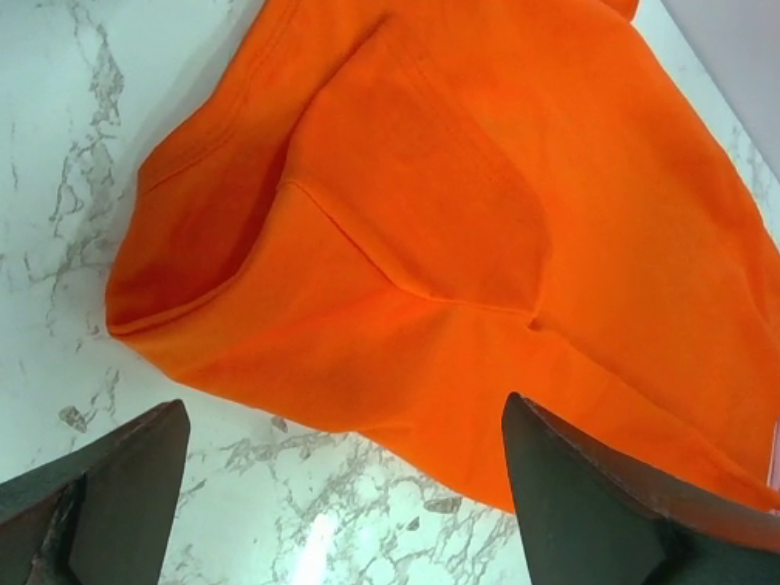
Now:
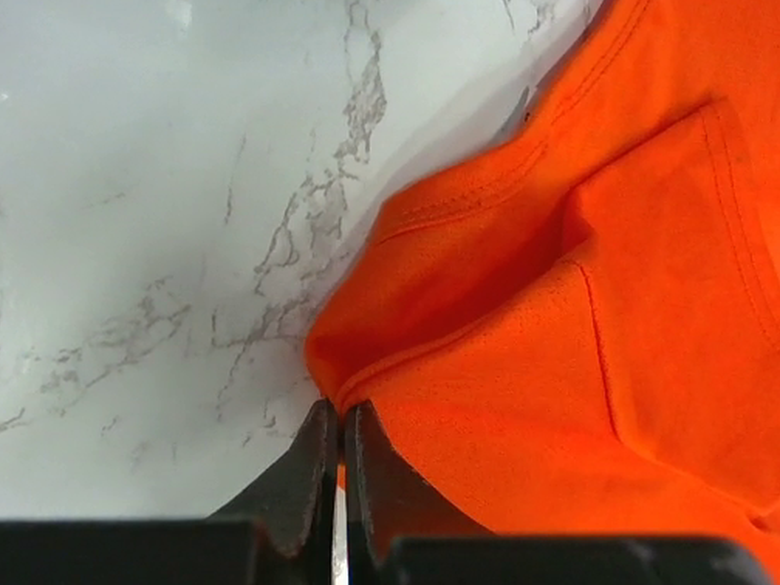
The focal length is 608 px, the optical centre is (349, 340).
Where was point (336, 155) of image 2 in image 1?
[92, 123]
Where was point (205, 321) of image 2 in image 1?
[19, 263]
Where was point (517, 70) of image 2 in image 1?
[227, 33]
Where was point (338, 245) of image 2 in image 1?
[113, 189]
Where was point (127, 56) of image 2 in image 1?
out of view
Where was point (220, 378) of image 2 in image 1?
[43, 304]
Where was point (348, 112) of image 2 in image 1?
[94, 89]
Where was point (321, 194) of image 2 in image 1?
[88, 154]
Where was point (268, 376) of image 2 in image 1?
[83, 296]
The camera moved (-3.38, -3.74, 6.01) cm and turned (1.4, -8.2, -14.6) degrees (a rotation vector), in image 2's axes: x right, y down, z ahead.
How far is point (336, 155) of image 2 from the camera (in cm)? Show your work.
Match in image 1: (92, 123)
Lens distortion: small
Corrected for the turn = (92, 123) rotated by (-1.4, 8.2, 14.6) degrees = (247, 104)
Disparity in x = 247 - 336 = -89 px
Pixels from centre = 247 - 349 = -102 px
Depth = (focal length * move right - pixels from centre * move ahead) / disparity = (608 * (-3.38) - (-102) * 6.01) / (-89) = (-2055.04 - (-613.02)) / (-89) = -1442.02 / (-89) = 16.2 cm
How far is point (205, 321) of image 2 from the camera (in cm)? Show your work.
Match in image 1: (19, 263)
Lens distortion: small
Corrected for the turn = (19, 263) rotated by (-1.4, 8.2, 14.6) degrees = (150, 217)
Disparity in y = 217 - 321 = -104 px
Pixels from centre = 217 - 340 = -123 px
Depth = (focal length * move down - pixels from centre * move ahead) / disparity = (608 * (-3.74) - (-123) * 6.01) / (-104) = (-2273.92 - (-739.23)) / (-104) = -1534.69 / (-104) = 14.8 cm
